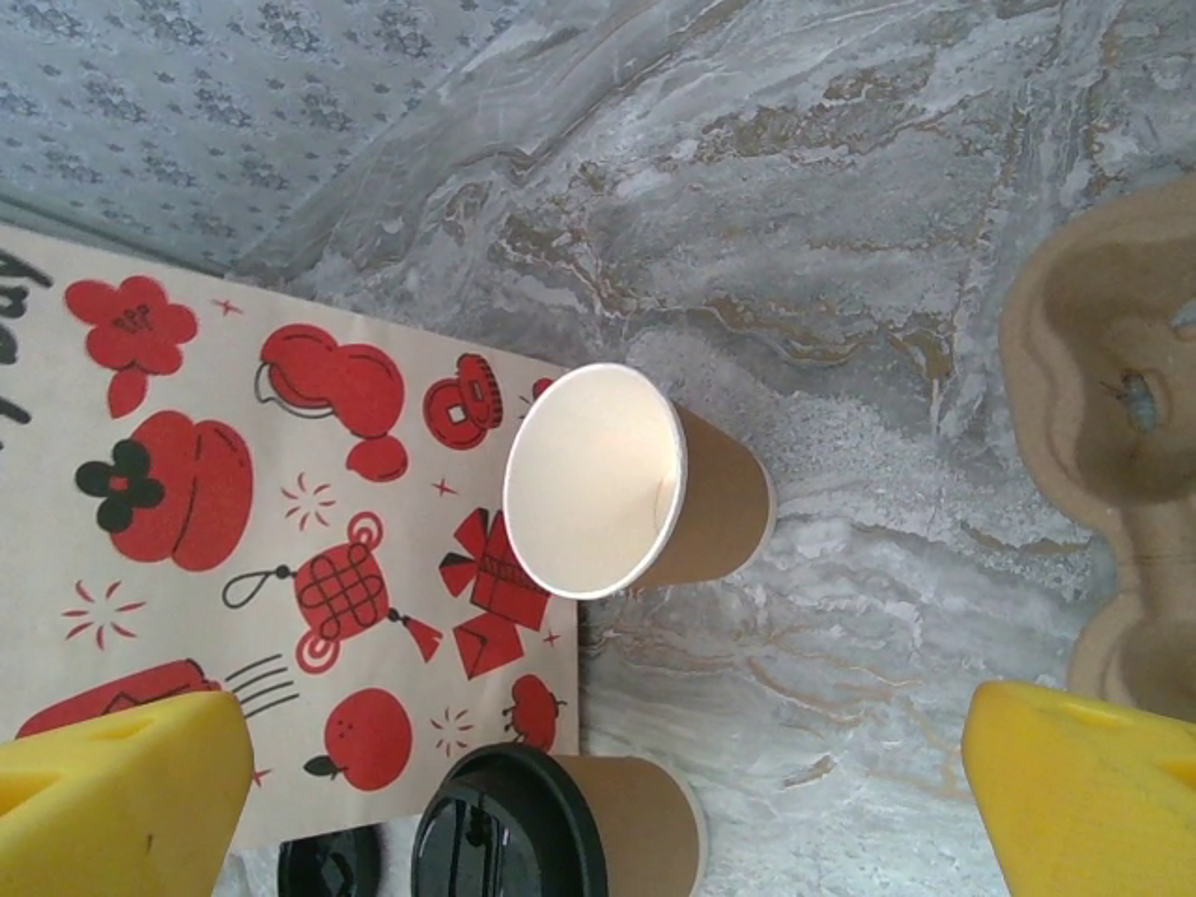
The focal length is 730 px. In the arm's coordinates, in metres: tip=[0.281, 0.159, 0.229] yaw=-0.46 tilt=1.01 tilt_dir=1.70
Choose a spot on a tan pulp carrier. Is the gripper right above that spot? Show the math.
Tan pulp carrier: at (1122, 428)
Going straight down, the gripper lands at: (1031, 702)
Gap right in the picture: about 0.046 m
Gap up in the picture: about 0.080 m
Picture right, in the arm's axes = (cos(yaw), sin(yaw)) = (cos(-0.46), sin(-0.46)) = (0.896, -0.444)
Picture up, in the arm's axes = (-sin(yaw), cos(yaw)) = (0.444, 0.896)
Move = gap right * picture right + gap up * picture up = 0.046 * (0.896, -0.444) + 0.080 * (0.444, 0.896) = (0.077, 0.051) m
Goal = tip + move = (0.281, 0.159) + (0.077, 0.051) = (0.358, 0.210) m
Distance to move = sqrt(0.077^2 + 0.051^2) = 0.092 m
Lined up (within 0.02 m)? 0.092 >= 0.02, so no
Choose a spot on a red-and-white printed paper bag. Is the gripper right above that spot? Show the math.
Red-and-white printed paper bag: at (279, 544)
Going straight down, the gripper lands at: (1031, 702)
Gap right in the picture: about -0.208 m
Gap up in the picture: about 0.062 m
Picture right, in the arm's axes = (cos(yaw), sin(yaw)) = (cos(-0.46), sin(-0.46)) = (0.896, -0.444)
Picture up, in the arm's axes = (-sin(yaw), cos(yaw)) = (0.444, 0.896)
Move = gap right * picture right + gap up * picture up = -0.208 * (0.896, -0.444) + 0.062 * (0.444, 0.896) = (-0.159, 0.148) m
Goal = tip + move = (0.281, 0.159) + (-0.159, 0.148) = (0.122, 0.307) m
Distance to move = sqrt((-0.159)^2 + 0.148^2) = 0.217 m
Lined up (within 0.02 m)? 0.217 >= 0.02, so no
